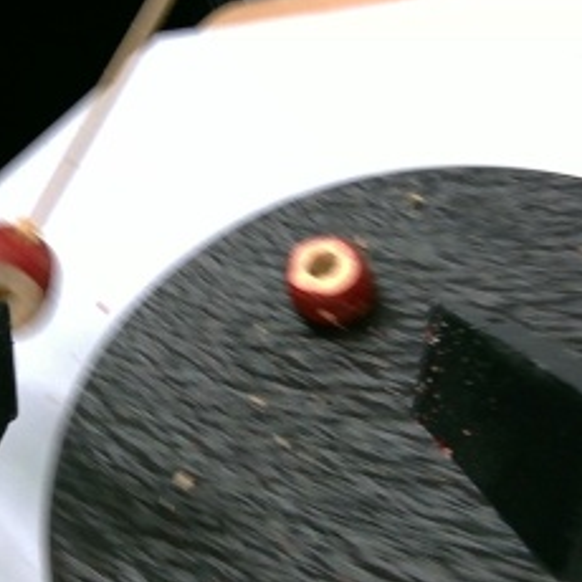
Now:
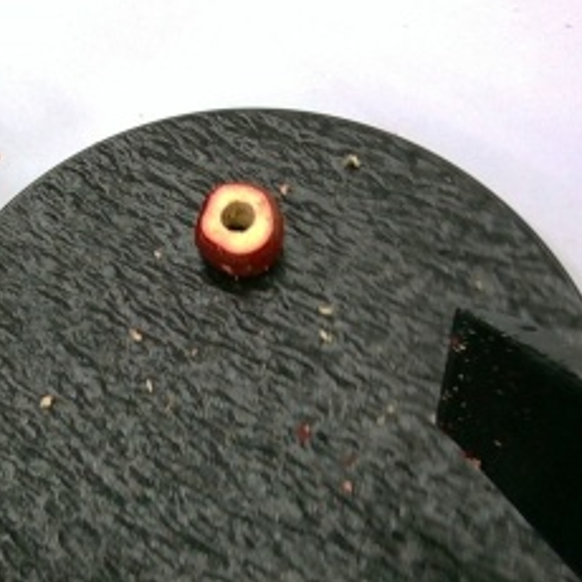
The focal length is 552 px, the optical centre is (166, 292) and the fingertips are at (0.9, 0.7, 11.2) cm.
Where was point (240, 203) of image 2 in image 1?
[324, 255]
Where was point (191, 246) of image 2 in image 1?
[293, 306]
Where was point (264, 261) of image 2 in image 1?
[359, 298]
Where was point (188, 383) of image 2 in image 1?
[306, 428]
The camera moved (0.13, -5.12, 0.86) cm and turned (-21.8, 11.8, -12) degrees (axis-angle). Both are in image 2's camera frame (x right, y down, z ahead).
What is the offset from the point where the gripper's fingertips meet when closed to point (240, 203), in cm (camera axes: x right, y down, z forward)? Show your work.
Same point in image 1: (324, 255)
Lens distortion: small
With the camera's turn undone = (324, 255) rotated by (21.8, -11.8, 12) degrees = (242, 60)
Disparity in y = 60 − 203 = -143 px
Pixels from centre = 60 − 292 = -232 px
Depth = (focal length × move down − pixels from centre × move ahead) / disparity = (552 × (-5.12) − (-232) × 0.86) / (-143) = (-2826.24 − (-199.52)) / (-143) = -2626.72 / (-143) = 18.4 cm
Right of the camera = (x − centre x) × depth / focal length = (240 − 166) × 18.4 / 552 = 2.5 cm
Down from the camera = (y − centre y) × depth / focal length = (203 − 292) × 18.4 / 552 = -3.0 cm
From the fingertips = (right, down, depth) − fingertips = (2.5, -3.0, 18.4) − (0.9, 0.7, 11.2) = (1.6, -3.7, 7.2) cm
Between the fingers? no
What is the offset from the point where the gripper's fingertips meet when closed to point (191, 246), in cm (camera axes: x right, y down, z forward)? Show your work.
Same point in image 1: (293, 306)
Lens distortion: small
With the camera's turn undone = (293, 306) rotated by (21.8, -11.8, 12) degrees = (197, 106)
Disparity in y = 106 − 246 = -140 px
Pixels from centre = 106 − 292 = -186 px
Depth = (focal length × move down − pixels from centre × move ahead) / disparity = (552 × (-5.12) − (-186) × 0.86) / (-140) = (-2826.24 − (-159.96)) / (-140) = -2666.28 / (-140) = 19.0 cm
Right of the camera = (x − centre x) × depth / focal length = (191 − 166) × 19.0 / 552 = 0.9 cm
Down from the camera = (y − centre y) × depth / focal length = (246 − 292) × 19.0 / 552 = -1.6 cm
From the fingertips = (right, down, depth) − fingertips = (0.9, -1.6, 19.0) − (0.9, 0.7, 11.2) = (0.0, -2.3, 7.8) cm
Between the fingers? no
